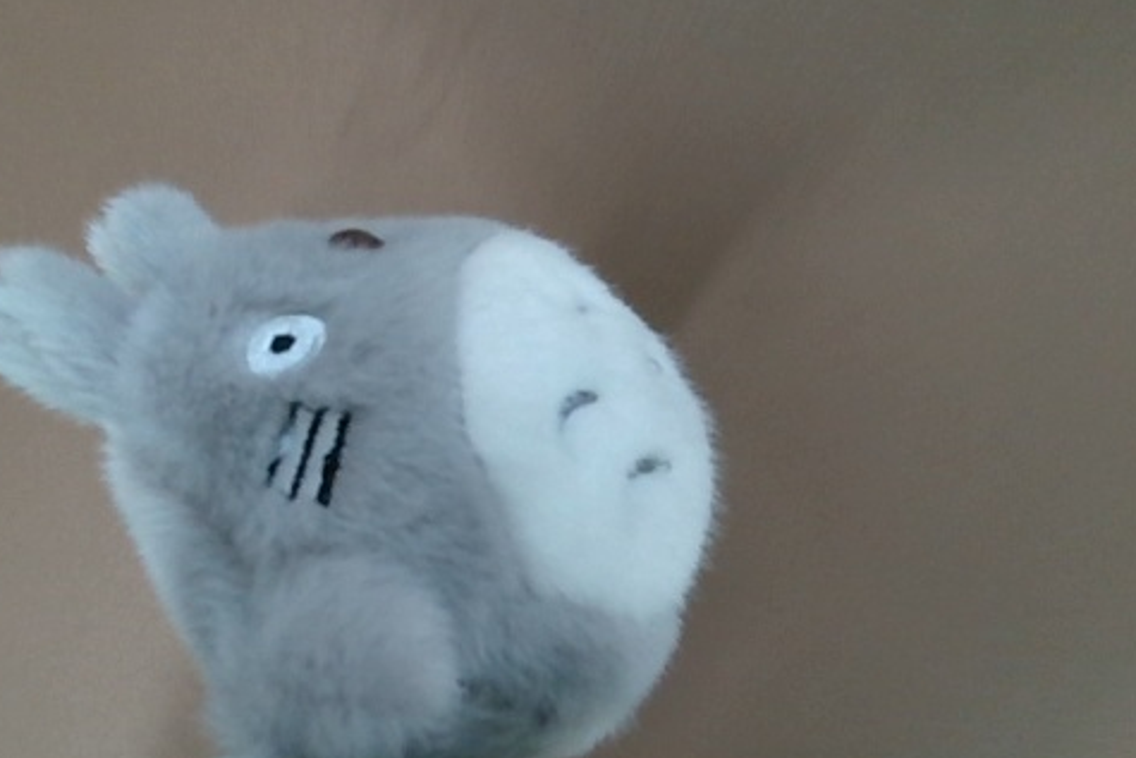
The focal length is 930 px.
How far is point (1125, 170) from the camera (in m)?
0.211
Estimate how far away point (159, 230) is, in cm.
14.0
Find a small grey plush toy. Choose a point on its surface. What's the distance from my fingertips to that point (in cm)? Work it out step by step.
Where the fingertips would meet: pixel (405, 751), depth ≈ 16.4 cm
Small grey plush toy: pixel (410, 465), depth ≈ 11.9 cm
Ahead = object depth − fingertip depth = 11.9 − 16.4 = -4.5 cm
Right of the fingertips ≈ 0.4 cm
Down from the fingertips ≈ -5.3 cm
Distance = √(ahead² + right² + down²) = √((-4.5)² + 0.4² + (-5.3)²) = 7.0 cm
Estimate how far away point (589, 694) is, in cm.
12.3
